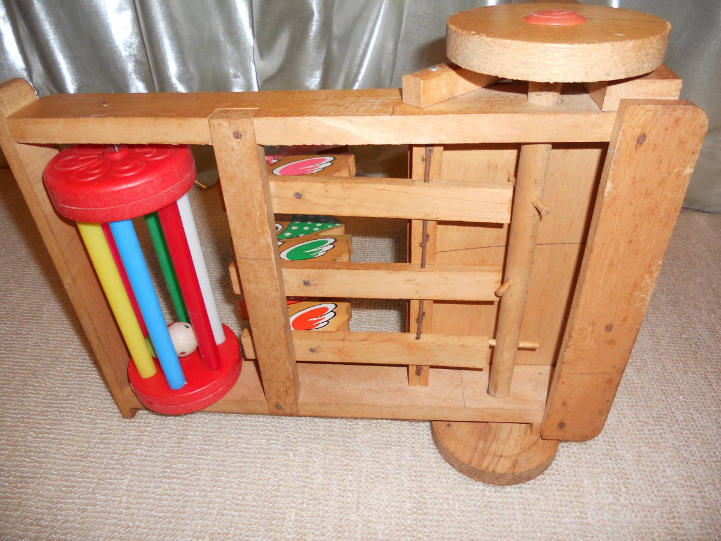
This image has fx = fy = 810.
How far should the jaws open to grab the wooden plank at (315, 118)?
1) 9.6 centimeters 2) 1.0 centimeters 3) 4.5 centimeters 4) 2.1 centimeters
4)
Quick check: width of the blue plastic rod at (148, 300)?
1.0 centimeters.
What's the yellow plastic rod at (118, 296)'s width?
1.0 centimeters.
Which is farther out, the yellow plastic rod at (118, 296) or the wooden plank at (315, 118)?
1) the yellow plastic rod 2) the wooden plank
1)
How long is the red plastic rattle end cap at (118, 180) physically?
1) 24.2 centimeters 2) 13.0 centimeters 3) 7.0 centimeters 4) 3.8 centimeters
3)
